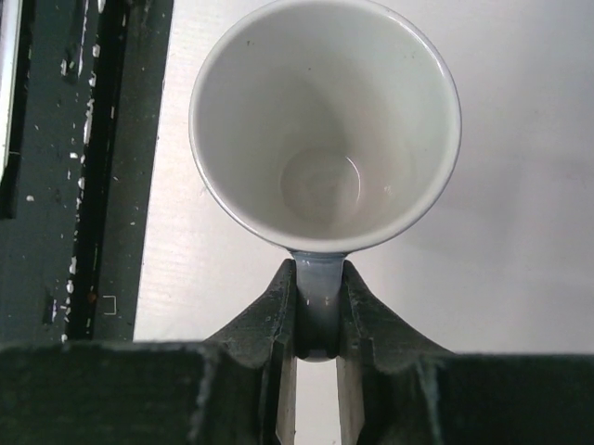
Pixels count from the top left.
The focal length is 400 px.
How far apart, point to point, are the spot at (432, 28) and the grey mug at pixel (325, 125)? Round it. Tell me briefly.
Close to 6 inches.
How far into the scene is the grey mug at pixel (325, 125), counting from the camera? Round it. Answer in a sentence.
The grey mug at pixel (325, 125) sits about 5 inches away.
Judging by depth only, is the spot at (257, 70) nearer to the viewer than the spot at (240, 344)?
No
